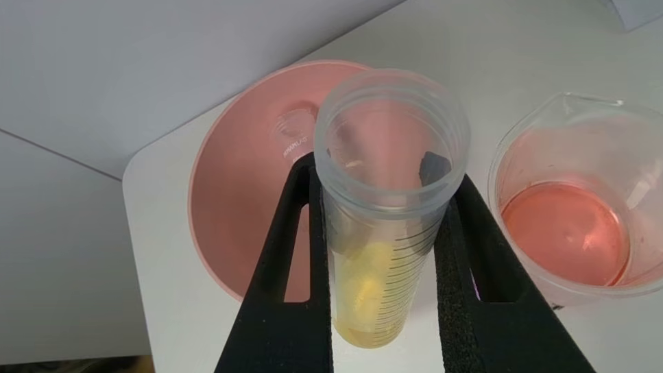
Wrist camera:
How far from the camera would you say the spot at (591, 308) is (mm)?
Roughly 251 mm.

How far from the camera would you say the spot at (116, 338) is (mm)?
Roughly 785 mm.

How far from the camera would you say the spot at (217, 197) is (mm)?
Roughly 285 mm.

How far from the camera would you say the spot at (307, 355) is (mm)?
Roughly 70 mm.

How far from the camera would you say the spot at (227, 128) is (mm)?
Roughly 285 mm.

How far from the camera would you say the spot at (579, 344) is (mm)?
Roughly 248 mm.

